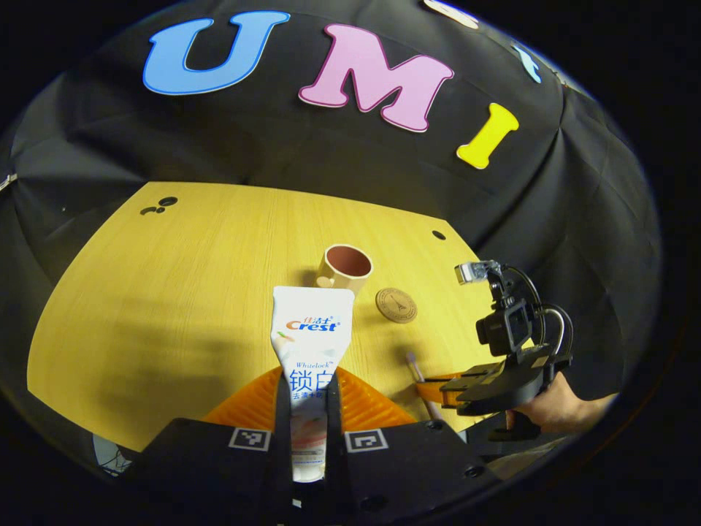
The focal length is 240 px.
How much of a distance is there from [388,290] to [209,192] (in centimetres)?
54.5

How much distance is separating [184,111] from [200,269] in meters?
0.448

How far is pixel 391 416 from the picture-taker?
0.268 ft

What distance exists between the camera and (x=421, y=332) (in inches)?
16.23

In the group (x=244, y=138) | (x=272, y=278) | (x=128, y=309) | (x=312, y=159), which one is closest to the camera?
(x=128, y=309)

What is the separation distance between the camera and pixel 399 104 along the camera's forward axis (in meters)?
0.458

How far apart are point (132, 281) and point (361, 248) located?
0.490 metres

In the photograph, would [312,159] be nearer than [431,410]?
No

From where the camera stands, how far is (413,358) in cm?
35.8

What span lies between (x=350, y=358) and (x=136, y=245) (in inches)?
18.49

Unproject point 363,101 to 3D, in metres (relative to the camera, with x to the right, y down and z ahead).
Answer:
(0.052, -0.443, 0.439)

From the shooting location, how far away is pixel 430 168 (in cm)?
65.0

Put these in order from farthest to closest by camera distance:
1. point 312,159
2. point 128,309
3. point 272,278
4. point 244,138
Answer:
point 312,159, point 244,138, point 272,278, point 128,309

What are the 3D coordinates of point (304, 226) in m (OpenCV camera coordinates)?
(-0.109, -0.099, 0.545)

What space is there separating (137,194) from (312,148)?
51.9 centimetres

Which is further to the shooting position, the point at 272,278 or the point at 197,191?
the point at 197,191

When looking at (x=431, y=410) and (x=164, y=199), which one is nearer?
(x=431, y=410)

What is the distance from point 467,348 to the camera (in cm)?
41.8

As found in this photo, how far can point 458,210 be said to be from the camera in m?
0.821

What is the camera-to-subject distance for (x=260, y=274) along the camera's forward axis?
389mm

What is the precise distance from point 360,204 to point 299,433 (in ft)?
2.386

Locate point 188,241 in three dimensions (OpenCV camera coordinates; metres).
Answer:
(-0.317, -0.052, 0.381)

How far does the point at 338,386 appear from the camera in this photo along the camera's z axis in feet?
0.353
